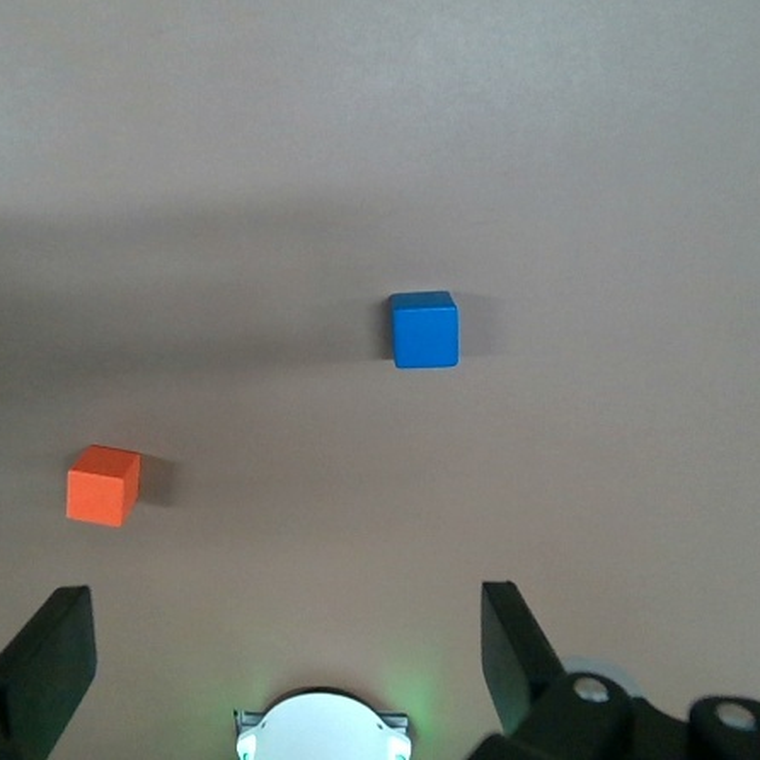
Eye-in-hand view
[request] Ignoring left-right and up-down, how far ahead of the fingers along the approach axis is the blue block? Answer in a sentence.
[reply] The blue block lies ahead of the gripper tips, along the gripper axis, by 35.0 cm.
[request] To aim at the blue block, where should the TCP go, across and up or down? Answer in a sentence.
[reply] To aim the arm at the blue block, jog it 8.5 cm to the right and 4.8 cm up.
